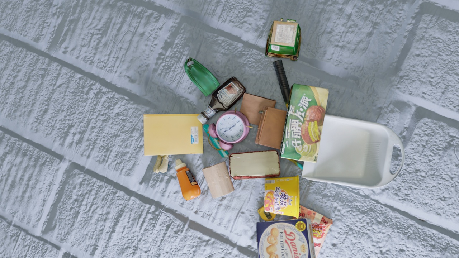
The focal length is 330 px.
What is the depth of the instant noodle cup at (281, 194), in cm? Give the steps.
Edge pixels: (296, 175), (296, 218)
Actual size ~ 13.8 cm
Size in the image = 218 - 175 = 43 px
Distance from the camera = focal length * actual size / size in the image = 330 * 13.8 / 43 = 105.9 cm
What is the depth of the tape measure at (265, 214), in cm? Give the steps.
Edge pixels: (257, 209), (273, 219)
Actual size ~ 6.3 cm
Size in the image = sqrt((273 - 257)**2 + (219 - 209)**2) = 19 px
Distance from the camera = focal length * actual size / size in the image = 330 * 6.3 / 19 = 109.4 cm
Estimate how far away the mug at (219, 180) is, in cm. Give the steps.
Edge pixels: (213, 165), (224, 195)
Actual size ~ 11.1 cm
Size in the image = sqrt((224 - 213)**2 + (195 - 165)**2) = 32 px
Distance from the camera = focal length * actual size / size in the image = 330 * 11.1 / 32 = 114.5 cm
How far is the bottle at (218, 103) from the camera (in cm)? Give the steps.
Edge pixels: (198, 119), (241, 82)
Actual size ~ 19.8 cm
Size in the image = sqrt((241 - 198)**2 + (119 - 82)**2) = 57 px
Distance from the camera = focal length * actual size / size in the image = 330 * 19.8 / 57 = 114.6 cm
